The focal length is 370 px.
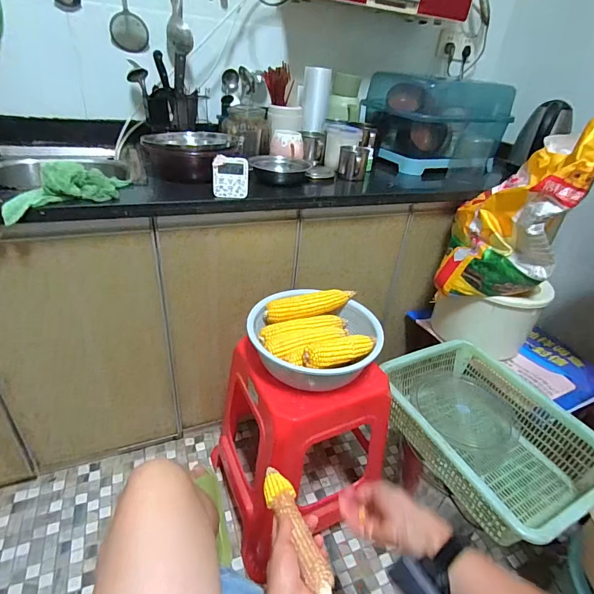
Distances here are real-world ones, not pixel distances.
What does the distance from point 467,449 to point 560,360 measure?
476 mm

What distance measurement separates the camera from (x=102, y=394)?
100.3cm

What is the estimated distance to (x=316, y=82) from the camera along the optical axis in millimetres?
1101

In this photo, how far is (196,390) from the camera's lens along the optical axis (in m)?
1.119

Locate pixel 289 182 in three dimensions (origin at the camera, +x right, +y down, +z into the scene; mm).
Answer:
(-19, -292, 946)

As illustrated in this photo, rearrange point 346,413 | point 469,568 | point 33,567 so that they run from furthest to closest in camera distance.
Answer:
1. point 33,567
2. point 346,413
3. point 469,568

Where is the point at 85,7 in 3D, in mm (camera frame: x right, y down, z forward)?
(-548, -752, 959)

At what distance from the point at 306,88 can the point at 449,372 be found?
938mm

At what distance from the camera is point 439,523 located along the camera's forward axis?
45.4 centimetres

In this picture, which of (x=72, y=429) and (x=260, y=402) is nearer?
(x=260, y=402)

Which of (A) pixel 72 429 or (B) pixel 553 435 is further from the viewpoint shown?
(A) pixel 72 429

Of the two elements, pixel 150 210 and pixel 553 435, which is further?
pixel 553 435

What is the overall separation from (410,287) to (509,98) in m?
0.676

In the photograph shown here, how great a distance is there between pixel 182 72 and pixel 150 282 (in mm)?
624

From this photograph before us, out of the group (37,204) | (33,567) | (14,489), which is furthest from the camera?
(14,489)

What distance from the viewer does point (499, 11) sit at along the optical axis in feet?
4.695

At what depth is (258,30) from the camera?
1117 mm

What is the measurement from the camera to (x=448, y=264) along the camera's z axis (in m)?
1.010

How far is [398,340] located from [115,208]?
0.957m

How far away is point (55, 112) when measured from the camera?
106.2 cm

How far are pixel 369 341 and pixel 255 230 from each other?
1.237ft

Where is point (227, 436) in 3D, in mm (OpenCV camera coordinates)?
(-186, 372, 1002)

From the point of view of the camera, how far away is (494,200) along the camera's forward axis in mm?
913
